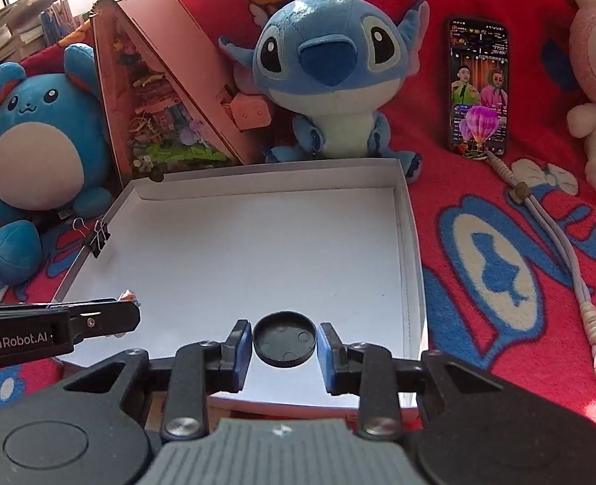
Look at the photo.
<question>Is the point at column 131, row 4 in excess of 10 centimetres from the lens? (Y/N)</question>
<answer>Y.</answer>
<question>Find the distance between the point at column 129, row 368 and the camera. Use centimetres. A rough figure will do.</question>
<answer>7</answer>
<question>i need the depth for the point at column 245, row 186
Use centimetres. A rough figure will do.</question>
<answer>35</answer>
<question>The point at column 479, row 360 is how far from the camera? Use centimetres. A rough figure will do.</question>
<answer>20</answer>
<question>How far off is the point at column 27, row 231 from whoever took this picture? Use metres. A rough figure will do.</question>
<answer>0.31</answer>
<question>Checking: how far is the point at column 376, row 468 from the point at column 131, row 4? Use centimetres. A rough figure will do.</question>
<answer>36</answer>
